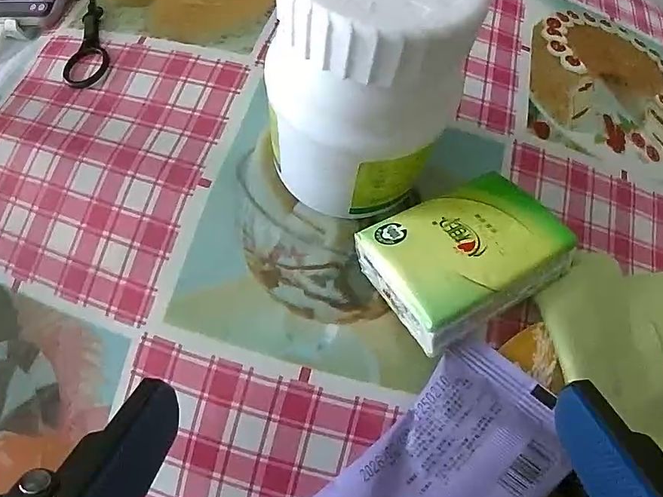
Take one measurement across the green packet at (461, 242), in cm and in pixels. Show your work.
Real size ≈ 4.6 cm
Edge pixels: (434, 198), (503, 309)
Size in pixels = √((503 - 434)² + (309 - 198)²) = 131 px
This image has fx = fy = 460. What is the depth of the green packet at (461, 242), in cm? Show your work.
Distance = focal length · real size / size in pixels = 460 · 4.6 / 131 = 16.2 cm
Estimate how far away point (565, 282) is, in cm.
15.7
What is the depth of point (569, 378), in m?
0.142
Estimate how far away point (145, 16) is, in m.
0.196
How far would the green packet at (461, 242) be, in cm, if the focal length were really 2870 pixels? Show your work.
Distance = focal length · real size / size in pixels = 2870 · 4.6 / 131 = 100.8 cm
